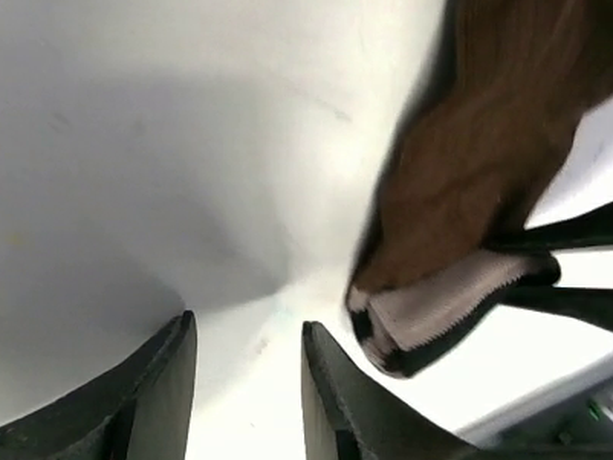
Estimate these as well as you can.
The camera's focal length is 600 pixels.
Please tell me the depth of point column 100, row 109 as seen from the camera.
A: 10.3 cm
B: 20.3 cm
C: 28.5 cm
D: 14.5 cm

A

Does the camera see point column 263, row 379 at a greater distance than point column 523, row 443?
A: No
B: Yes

A

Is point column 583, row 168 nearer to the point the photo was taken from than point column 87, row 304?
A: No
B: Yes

A

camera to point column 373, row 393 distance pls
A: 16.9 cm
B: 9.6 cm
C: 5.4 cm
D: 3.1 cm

B

